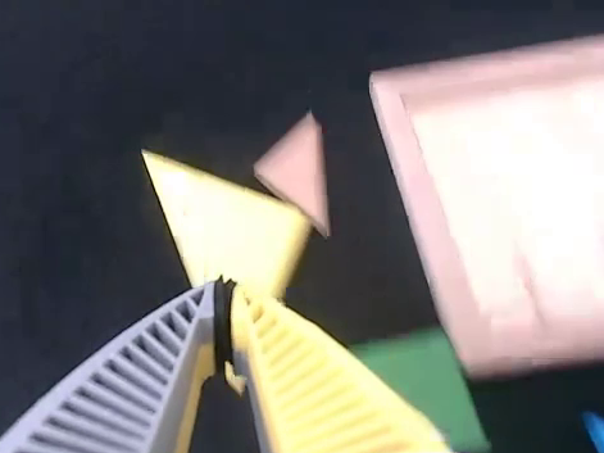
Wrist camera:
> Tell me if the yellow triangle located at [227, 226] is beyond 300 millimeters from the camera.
No
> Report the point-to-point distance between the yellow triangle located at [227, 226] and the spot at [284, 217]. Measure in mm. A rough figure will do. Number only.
22
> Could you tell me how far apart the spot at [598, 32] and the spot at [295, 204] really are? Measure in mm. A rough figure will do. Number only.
161
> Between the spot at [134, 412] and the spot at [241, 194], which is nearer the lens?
spot at [134, 412]
